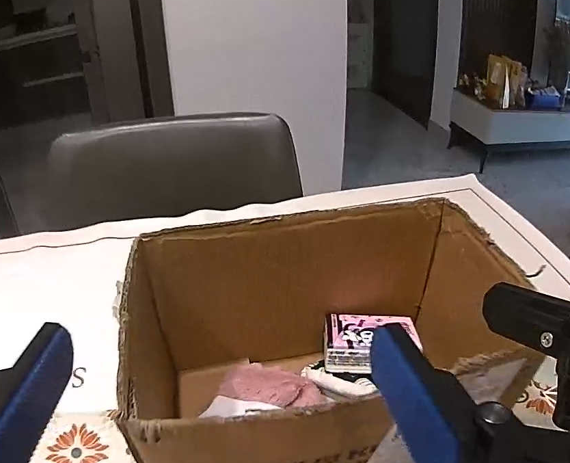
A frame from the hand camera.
> Check which of the surface at 208,176 and the surface at 428,54 is farther from the camera.
the surface at 428,54
> Okay, the surface at 89,55 versus the surface at 6,259: which one's closer to the camera?
the surface at 6,259
> So how far away from us is the surface at 34,225 in this picture?
5.8 ft
> I'd like the distance from the camera to the surface at 322,96.
4.5 ft
